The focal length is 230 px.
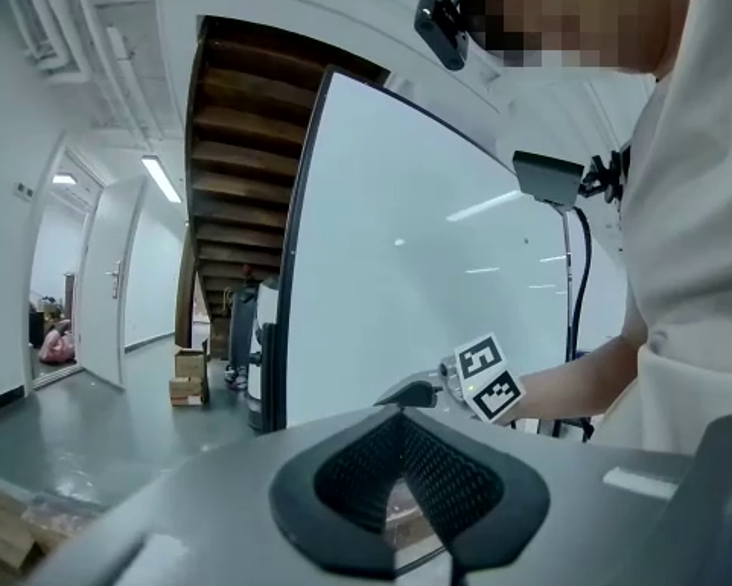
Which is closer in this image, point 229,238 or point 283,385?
point 283,385

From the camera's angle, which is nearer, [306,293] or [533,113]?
[306,293]

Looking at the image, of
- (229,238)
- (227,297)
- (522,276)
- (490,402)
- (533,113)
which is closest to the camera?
(490,402)

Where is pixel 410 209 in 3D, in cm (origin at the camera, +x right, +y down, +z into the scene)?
(9.2, -18.2, 47.3)

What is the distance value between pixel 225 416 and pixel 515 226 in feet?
7.11

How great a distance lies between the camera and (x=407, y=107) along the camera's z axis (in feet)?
1.61

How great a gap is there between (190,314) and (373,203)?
263.9 cm

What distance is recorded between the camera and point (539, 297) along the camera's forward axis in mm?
708

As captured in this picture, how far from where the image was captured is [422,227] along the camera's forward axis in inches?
19.05

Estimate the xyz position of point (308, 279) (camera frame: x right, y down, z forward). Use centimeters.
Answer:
(-9.6, -2.3, 38.0)

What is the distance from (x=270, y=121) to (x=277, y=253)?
1380mm

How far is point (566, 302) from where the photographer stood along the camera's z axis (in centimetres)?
84.1

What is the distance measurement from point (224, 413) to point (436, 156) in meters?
2.12

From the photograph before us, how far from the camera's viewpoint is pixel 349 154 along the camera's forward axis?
42.1cm

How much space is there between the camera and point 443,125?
54.1 centimetres

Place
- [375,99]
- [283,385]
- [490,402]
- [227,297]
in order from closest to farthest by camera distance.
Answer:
[490,402]
[283,385]
[375,99]
[227,297]

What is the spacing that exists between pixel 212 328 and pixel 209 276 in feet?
1.97

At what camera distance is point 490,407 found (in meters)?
0.23

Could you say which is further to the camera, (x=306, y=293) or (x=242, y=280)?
(x=242, y=280)

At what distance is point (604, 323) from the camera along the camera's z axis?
329.5 cm

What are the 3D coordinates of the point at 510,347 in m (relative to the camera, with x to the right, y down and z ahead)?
(0.441, 0.170, 0.611)

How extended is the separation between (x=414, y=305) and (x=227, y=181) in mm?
2048

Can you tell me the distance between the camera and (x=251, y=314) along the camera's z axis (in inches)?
87.39
